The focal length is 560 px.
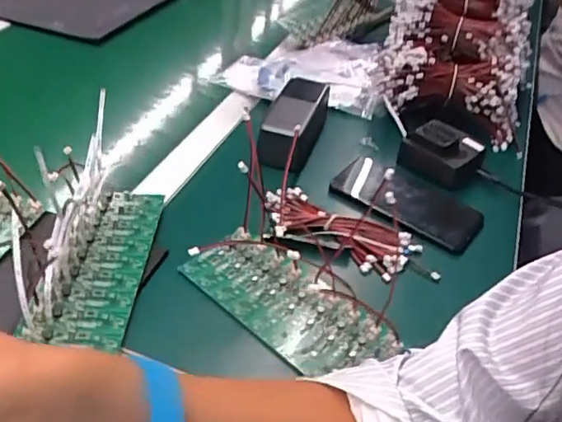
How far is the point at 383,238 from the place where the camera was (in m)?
0.54

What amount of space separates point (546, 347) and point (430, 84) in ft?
1.54

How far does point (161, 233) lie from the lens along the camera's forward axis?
54.1 centimetres

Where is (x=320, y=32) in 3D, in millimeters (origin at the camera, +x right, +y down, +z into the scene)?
(60, -272, 861)

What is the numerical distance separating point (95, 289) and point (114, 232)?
0.07m

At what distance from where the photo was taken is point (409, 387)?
0.31 meters

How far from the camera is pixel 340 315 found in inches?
18.57

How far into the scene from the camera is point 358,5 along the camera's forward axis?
941mm

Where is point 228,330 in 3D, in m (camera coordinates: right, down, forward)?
(-0.044, 0.099, 0.471)

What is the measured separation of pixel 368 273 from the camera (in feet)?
1.72

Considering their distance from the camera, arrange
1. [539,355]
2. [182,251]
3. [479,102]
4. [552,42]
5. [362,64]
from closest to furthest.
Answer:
[539,355]
[182,251]
[479,102]
[362,64]
[552,42]

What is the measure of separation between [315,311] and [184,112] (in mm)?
370

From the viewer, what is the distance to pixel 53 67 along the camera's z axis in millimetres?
973

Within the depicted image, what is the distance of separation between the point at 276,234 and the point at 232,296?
0.09 metres

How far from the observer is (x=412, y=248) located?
54.1 centimetres

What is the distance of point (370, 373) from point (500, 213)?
0.33 meters

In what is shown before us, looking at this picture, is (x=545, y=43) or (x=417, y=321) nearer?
(x=417, y=321)

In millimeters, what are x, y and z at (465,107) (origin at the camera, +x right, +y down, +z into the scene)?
(229, -128, 697)

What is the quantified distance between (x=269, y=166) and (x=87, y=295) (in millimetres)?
254

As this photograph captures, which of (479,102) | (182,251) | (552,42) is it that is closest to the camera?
(182,251)

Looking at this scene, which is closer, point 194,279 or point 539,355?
point 539,355

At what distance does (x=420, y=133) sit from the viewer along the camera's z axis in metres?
0.63

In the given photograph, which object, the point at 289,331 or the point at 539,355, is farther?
the point at 289,331
